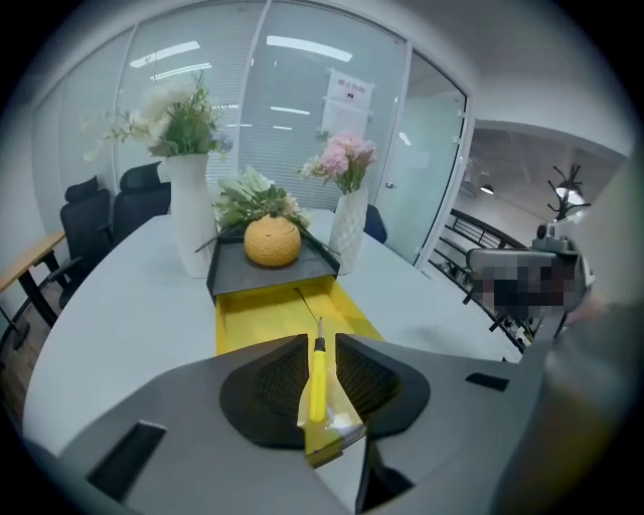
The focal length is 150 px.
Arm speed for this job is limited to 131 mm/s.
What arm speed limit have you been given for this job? The arm speed limit is 131 mm/s.
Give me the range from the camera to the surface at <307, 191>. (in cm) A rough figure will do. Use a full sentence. The surface at <307, 191> lies at roughly 106cm from the camera.
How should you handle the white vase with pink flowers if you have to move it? Grip gently and keep it upright
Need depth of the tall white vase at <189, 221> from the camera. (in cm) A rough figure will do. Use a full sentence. In camera coordinates, the tall white vase at <189, 221> has a depth of 22cm.
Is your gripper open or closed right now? It is closed around an object.
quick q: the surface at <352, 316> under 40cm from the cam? yes
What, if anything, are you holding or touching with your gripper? A yellow-handled screwdriver
